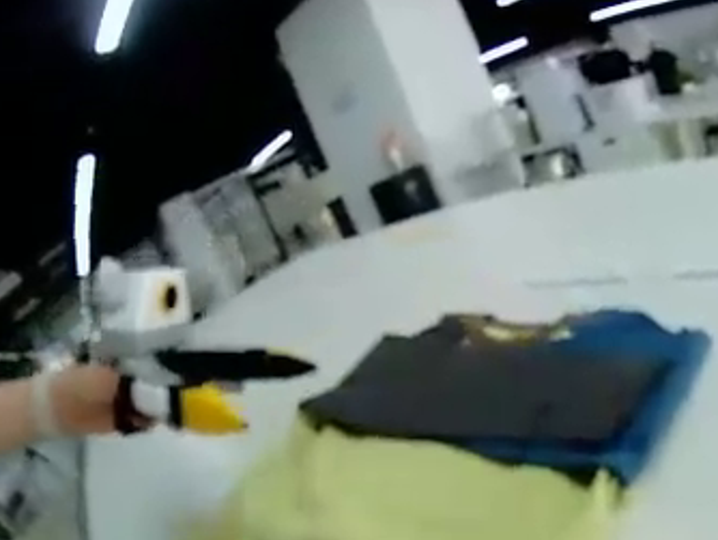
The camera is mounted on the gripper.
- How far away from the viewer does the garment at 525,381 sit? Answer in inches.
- 12.1 inches.
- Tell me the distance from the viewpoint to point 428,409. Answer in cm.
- 33.9 centimeters.
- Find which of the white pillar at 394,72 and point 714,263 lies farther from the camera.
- The white pillar at 394,72.
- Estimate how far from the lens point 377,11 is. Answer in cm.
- 268.8 centimeters.
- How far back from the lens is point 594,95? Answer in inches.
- 80.3 inches.
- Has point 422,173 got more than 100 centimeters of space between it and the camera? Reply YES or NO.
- YES.
